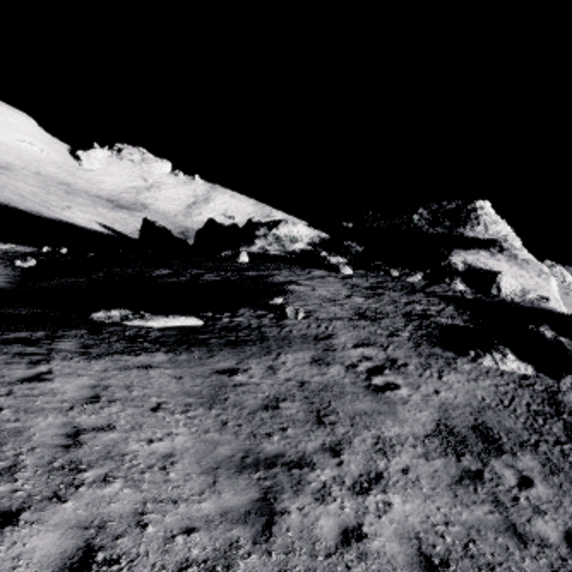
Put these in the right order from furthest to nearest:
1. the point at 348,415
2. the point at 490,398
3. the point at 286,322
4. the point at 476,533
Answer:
1. the point at 286,322
2. the point at 490,398
3. the point at 348,415
4. the point at 476,533

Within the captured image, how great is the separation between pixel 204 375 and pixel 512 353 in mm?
12445

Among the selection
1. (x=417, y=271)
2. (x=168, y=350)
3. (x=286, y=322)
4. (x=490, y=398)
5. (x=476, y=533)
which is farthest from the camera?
(x=417, y=271)

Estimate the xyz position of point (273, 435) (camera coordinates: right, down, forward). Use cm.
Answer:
(-21, 266, 937)

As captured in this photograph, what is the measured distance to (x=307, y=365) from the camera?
1401 centimetres

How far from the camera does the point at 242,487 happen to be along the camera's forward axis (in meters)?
7.41

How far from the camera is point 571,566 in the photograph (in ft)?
24.4

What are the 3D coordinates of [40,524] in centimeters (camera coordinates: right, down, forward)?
(-254, 251, 563)

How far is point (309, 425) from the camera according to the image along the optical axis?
10.2m

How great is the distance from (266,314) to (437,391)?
6.58 meters

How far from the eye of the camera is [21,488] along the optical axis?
6173 mm

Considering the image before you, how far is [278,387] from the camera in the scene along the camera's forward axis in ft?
39.4

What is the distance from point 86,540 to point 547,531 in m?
7.01

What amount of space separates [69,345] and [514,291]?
2654 centimetres

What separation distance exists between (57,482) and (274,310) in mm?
12703

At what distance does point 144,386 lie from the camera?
33.9 ft

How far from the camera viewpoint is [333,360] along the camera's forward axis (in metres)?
14.9

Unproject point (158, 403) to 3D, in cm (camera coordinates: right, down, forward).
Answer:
(-223, 213, 967)

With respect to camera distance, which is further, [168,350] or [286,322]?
[286,322]

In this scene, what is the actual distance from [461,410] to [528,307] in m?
18.9

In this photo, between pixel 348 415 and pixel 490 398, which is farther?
pixel 490 398

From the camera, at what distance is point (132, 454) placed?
24.9 ft

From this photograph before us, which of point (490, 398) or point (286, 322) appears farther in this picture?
point (286, 322)
